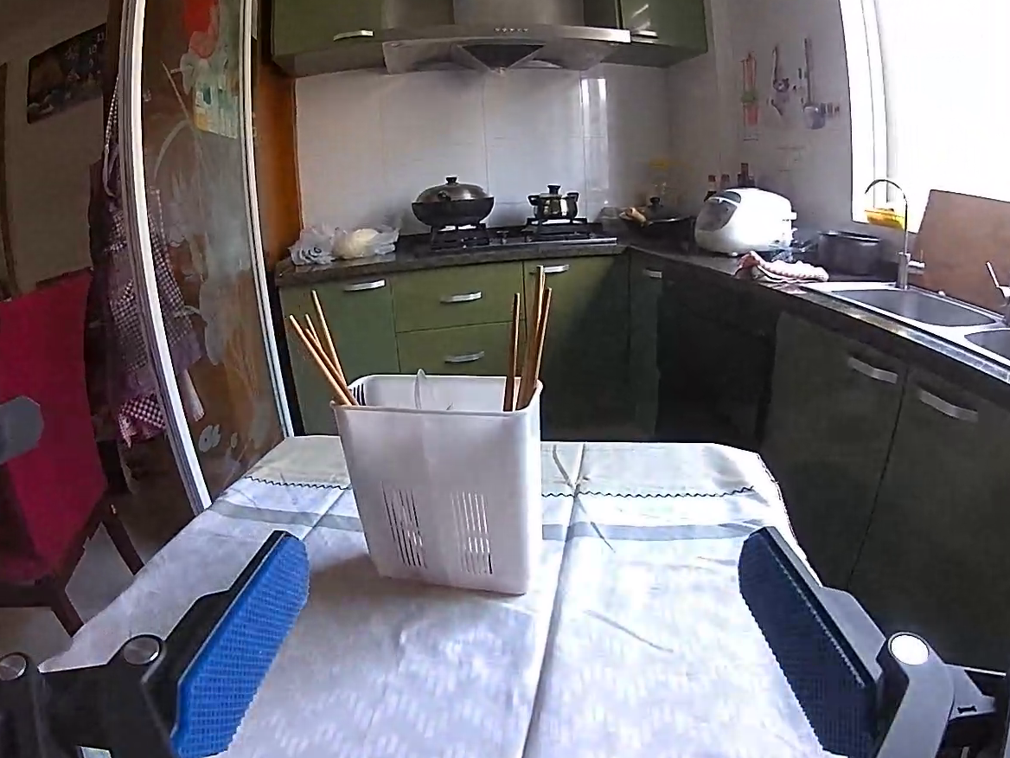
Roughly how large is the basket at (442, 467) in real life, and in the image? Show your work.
Physical size ≈ 16.4 cm
Edges: (437, 376), (437, 583)
Apparent size = 583 - 376 = 207 px
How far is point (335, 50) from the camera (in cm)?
161.7
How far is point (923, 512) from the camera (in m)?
0.693
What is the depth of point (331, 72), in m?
1.928
